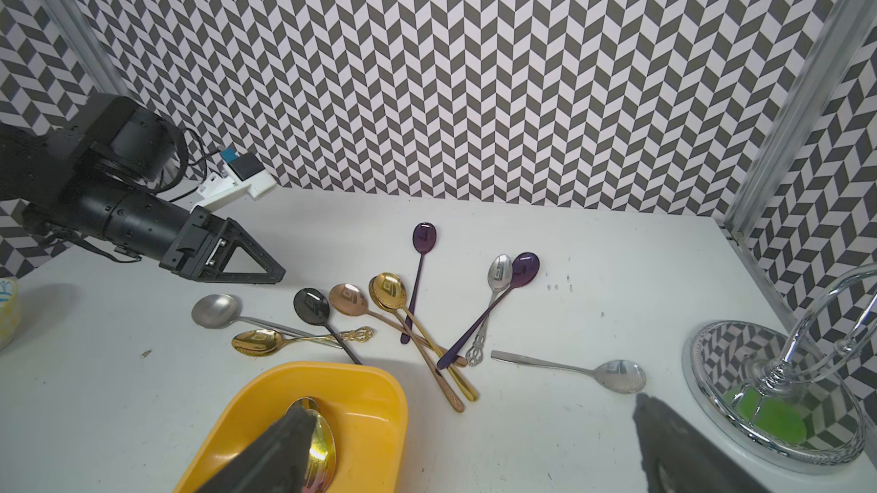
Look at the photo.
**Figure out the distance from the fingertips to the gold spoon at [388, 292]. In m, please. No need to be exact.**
0.37 metres in a straight line.

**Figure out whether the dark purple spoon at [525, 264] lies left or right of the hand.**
I'm going with right.

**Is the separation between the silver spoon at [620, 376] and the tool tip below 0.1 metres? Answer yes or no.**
no

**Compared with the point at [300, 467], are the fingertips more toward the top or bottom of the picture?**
The fingertips are nearer the top of the picture than the point at [300, 467].

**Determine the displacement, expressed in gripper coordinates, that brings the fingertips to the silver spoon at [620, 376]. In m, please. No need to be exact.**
Using the gripper's own axes, the move from the fingertips to the silver spoon at [620, 376] is 0.19 metres to the right, 0.22 metres down and 0.20 metres forward.

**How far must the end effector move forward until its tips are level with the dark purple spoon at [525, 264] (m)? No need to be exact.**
Around 0.35 metres to go.

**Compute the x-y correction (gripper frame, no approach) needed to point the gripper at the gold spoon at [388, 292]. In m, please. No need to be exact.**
In the gripper's own frame, pointing the fingers straight at the gold spoon at [388, 292] calls for a shift of 0.09 metres to the left and 0.19 metres down.

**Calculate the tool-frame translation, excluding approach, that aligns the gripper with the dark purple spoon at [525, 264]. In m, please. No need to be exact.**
Shift 0.11 metres to the right and 0.18 metres down.

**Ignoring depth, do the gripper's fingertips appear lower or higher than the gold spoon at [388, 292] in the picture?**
The gripper's fingertips are lower in the picture.

